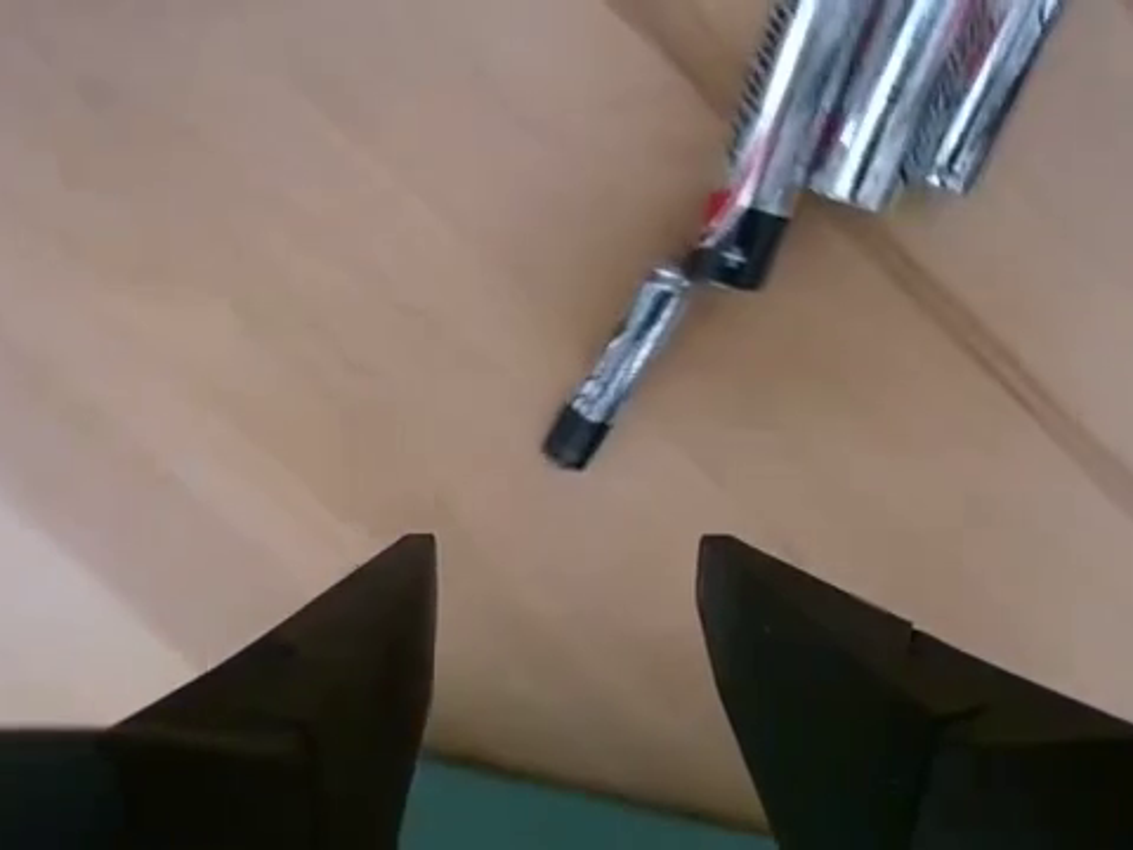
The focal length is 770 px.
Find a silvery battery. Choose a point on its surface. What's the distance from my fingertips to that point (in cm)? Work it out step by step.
Where the fingertips would meet: pixel (587, 566), depth ≈ 11.0 cm
Silvery battery: pixel (912, 38), depth ≈ 11.0 cm
Forward = object depth - fingertip depth = 11.0 - 11.0 = 0.0 cm
Right of the fingertips ≈ 4.8 cm
Down from the fingertips ≈ -7.6 cm
Total distance = √(forward² + right² + down²) = √(0.0² + 4.8² + (-7.6)²) = 9.0 cm
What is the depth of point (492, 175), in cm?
14.3
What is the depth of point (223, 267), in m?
0.165
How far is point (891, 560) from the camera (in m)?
0.148
